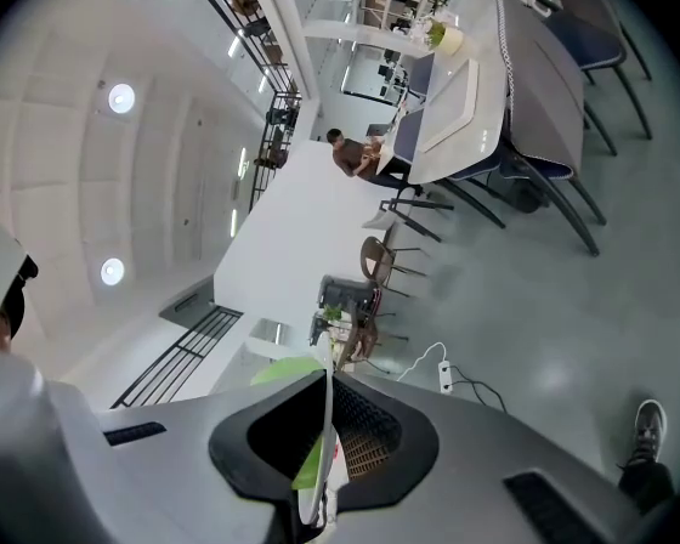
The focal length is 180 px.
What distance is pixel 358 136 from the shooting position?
493.9 cm

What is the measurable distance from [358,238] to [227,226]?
243.94 inches

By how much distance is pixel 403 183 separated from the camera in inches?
84.38

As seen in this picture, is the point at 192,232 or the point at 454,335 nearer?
the point at 454,335

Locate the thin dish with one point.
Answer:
(326,424)

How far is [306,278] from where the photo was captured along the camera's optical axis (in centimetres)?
368.6

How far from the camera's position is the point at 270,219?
333.6 centimetres

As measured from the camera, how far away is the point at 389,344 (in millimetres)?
2236

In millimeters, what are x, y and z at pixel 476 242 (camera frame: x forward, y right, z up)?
(1233, 1048, 239)

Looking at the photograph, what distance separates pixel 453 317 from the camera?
1292mm

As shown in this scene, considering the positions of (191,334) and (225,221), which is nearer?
(191,334)

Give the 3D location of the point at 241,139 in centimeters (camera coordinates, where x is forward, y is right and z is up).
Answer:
(568.6, -372.0, 521.2)

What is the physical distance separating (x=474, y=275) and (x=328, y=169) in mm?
2884

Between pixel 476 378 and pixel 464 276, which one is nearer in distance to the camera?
pixel 476 378

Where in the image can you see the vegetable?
(289, 374)

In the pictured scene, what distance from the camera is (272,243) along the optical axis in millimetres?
3484

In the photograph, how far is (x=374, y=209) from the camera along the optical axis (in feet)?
10.584

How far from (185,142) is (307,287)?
18.674 ft

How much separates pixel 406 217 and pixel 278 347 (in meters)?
3.331
